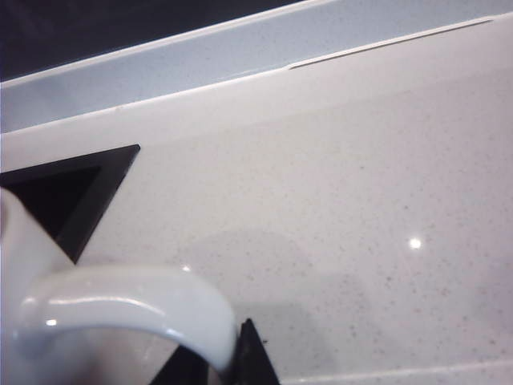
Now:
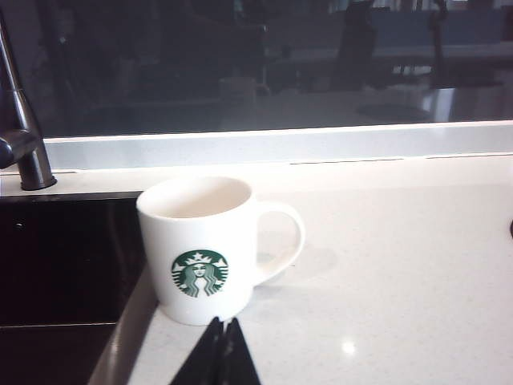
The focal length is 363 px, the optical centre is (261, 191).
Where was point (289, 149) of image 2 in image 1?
[288, 42]
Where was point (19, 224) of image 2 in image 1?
out of view
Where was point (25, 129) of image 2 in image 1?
out of view
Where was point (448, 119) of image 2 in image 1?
out of view
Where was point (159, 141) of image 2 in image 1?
[85, 71]
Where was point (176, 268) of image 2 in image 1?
out of view
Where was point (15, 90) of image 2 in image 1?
out of view
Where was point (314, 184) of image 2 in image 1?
[329, 101]
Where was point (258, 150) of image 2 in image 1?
[238, 54]
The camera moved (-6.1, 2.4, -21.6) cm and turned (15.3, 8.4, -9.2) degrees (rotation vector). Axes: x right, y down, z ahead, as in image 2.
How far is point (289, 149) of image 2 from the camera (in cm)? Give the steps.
Same point in image 1: (288, 42)
Lens distortion: small
With the camera's turn undone = (288, 42) rotated by (-15.3, -8.4, 9.2) degrees = (249, 148)
Shift in x = 249 - 289 = -40 px
Pixels from centre = 249 - 261 = -12 px
Depth = (focal length * move right - pixels from centre * move ahead) / shift = (363 * (-6.1) - (-12) * (-21.6)) / (-40) = (-2214.3 - 259.2) / (-40) = -2473.5 / (-40) = 61.8 cm
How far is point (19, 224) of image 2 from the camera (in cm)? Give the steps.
Same point in image 1: out of view, so can't triangulate
Estimated depth ≈ 48.9 cm
